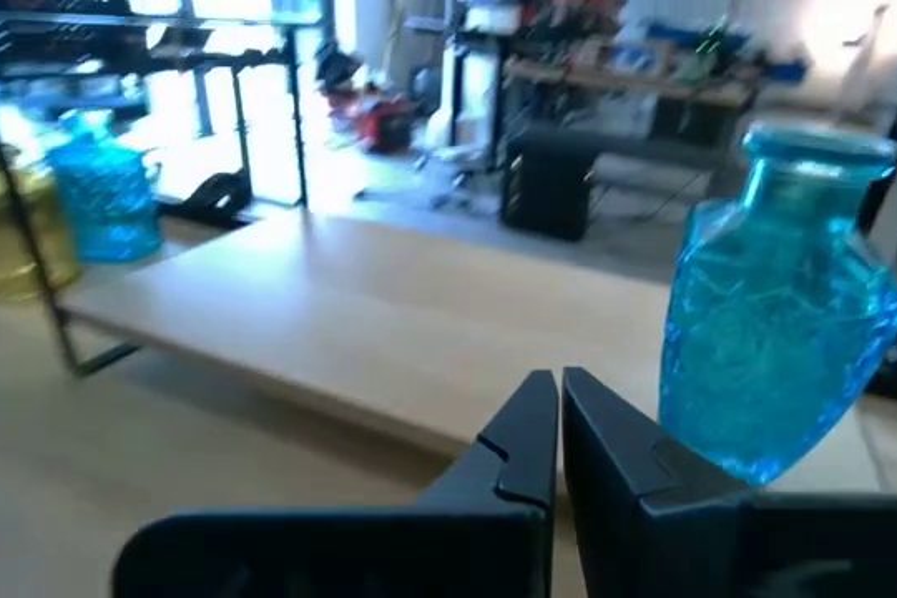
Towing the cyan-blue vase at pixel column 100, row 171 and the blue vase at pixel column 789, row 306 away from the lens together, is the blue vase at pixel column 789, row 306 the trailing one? Yes.
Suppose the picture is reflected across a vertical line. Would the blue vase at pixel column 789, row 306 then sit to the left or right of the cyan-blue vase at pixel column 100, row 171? Left.
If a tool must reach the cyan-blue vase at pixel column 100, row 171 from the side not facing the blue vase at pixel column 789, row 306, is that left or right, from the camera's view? Left.
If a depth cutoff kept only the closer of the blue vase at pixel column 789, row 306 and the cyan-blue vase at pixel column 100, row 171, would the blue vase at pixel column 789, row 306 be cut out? No.
